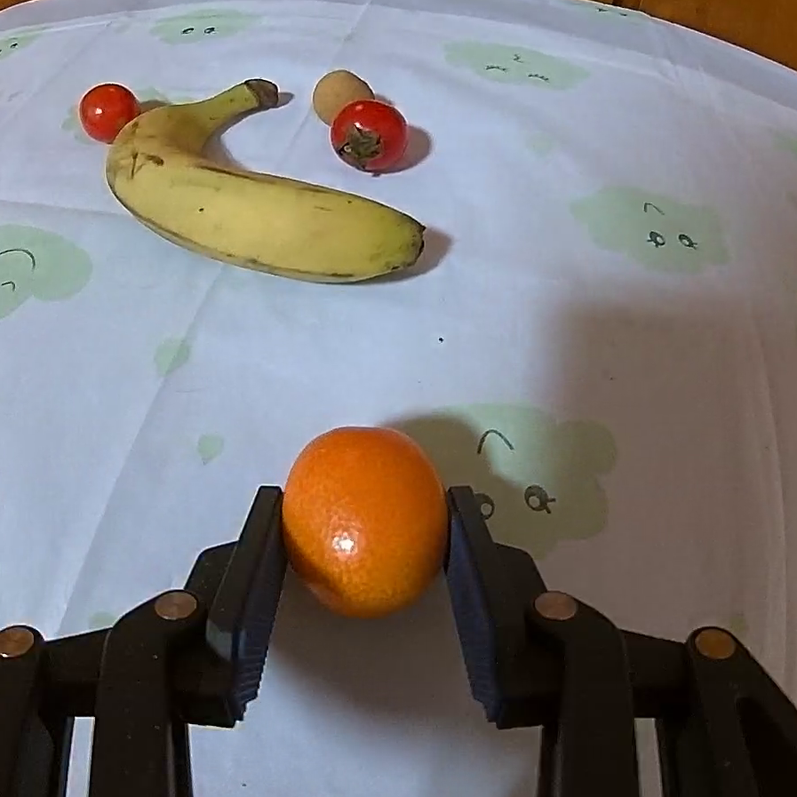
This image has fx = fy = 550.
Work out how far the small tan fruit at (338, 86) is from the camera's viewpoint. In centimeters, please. About 19.6 centimeters.
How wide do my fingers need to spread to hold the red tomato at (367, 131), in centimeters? About 2.8 centimeters.
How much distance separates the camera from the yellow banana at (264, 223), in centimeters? About 14.8 centimeters.
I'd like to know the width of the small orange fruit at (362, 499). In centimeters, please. About 3.4 centimeters.
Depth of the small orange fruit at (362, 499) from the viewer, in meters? About 0.104 meters.
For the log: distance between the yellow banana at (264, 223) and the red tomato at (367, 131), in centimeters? About 6.0 centimeters.
